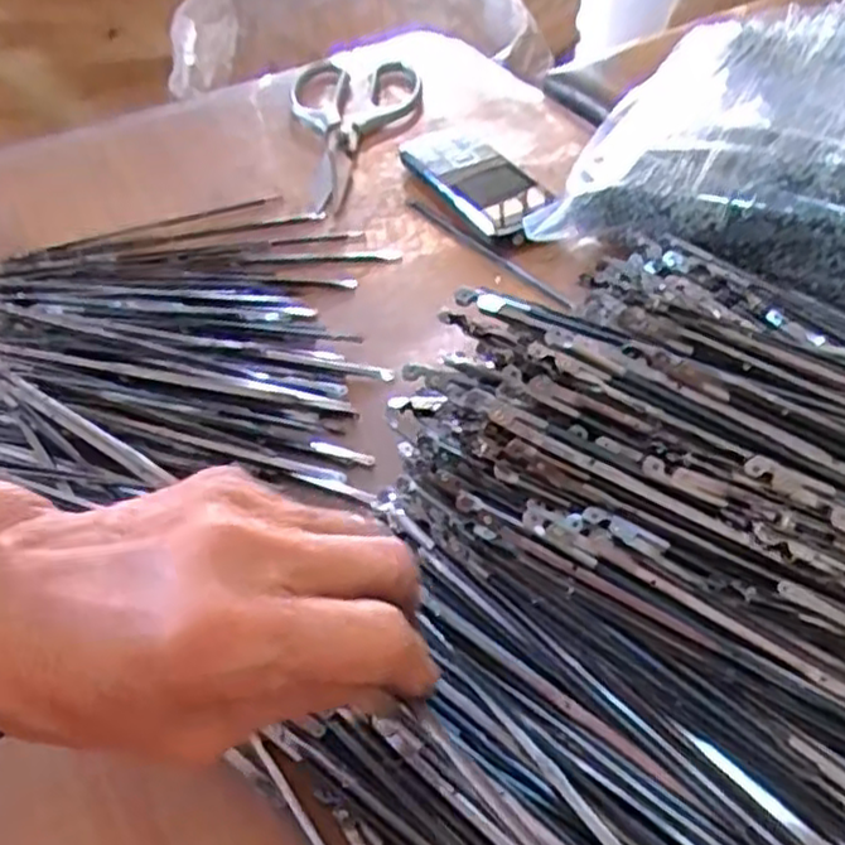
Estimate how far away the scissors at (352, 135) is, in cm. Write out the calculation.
Opposite edges: (328, 59), (328, 217)
True size parallel to the image plane ~ 10.8 cm
Size in pixels = 217 - 59 = 158 px
Focal length ~ 870 px
Distance = focal length * true size / size in pixels = 870 * 10.8 / 158 = 59.5 cm
